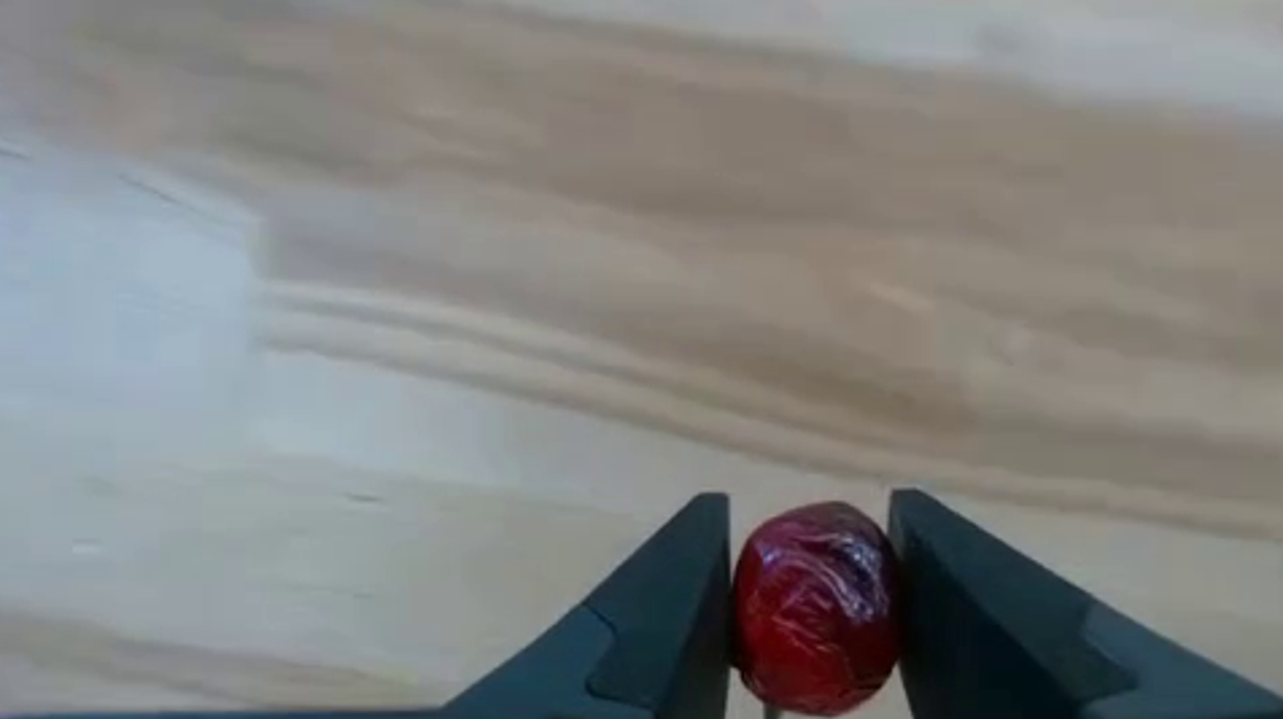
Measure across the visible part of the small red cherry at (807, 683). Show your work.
True span ≈ 1.4 cm
Opposite edges: (740, 678), (877, 689)
Span in the image = sqrt((877 - 740)^2 + (689 - 678)^2) = 137 px
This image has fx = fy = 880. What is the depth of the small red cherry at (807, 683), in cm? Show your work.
Depth = focal length * true span / span in the image = 880 * 1.4 / 137 = 9.0 cm
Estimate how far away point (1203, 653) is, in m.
0.141
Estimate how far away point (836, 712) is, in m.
0.090
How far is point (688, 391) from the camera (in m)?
0.142
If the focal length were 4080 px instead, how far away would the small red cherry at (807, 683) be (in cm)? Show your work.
Depth = focal length * true span / span in the image = 4080 * 1.4 / 137 = 41.7 cm
